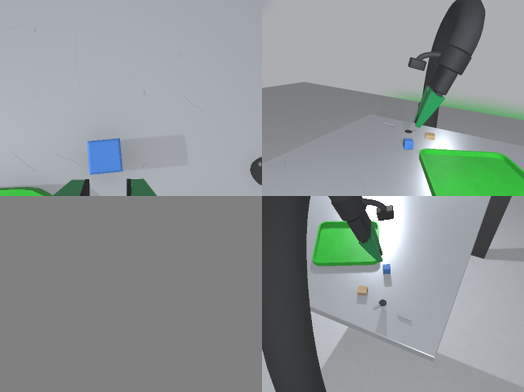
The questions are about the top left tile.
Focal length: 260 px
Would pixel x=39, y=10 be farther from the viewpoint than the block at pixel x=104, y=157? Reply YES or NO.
YES
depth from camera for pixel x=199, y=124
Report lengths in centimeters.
Roughly 20.9 cm
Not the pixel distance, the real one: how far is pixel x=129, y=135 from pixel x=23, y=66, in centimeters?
Roughly 10.3 cm
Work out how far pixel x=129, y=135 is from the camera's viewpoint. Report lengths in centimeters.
Roughly 20.5 cm
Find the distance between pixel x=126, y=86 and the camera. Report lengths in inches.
Roughly 8.4 in
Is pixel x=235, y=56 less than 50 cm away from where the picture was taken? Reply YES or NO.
YES
